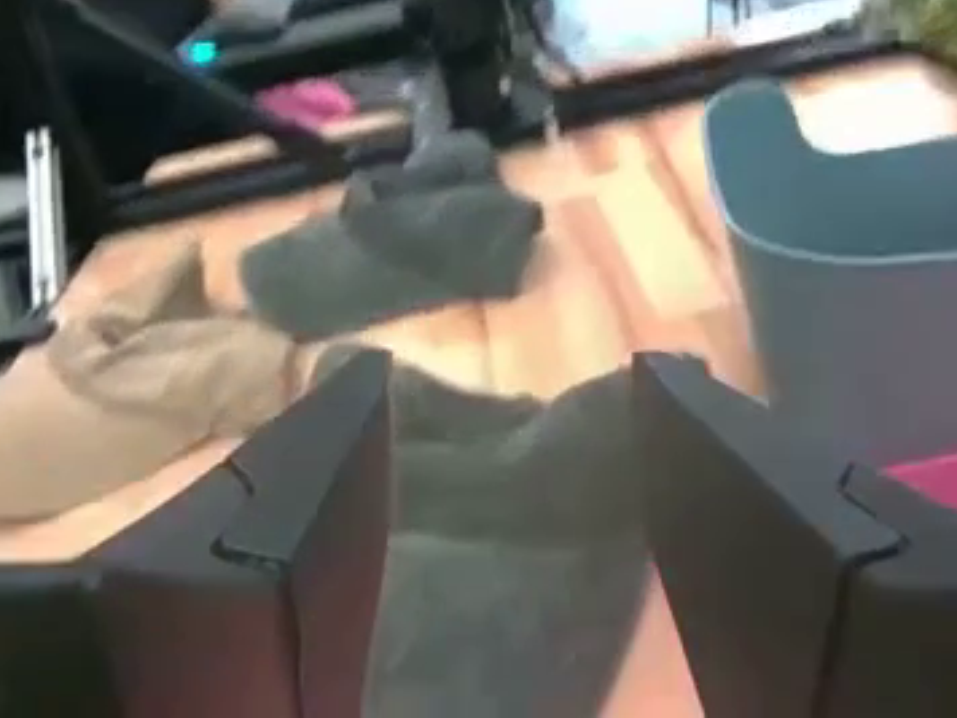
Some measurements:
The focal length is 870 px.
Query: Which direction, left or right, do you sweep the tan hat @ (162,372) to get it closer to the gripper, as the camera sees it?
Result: right
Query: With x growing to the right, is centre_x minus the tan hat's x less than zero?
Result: no
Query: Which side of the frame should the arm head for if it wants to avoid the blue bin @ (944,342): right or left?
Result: left
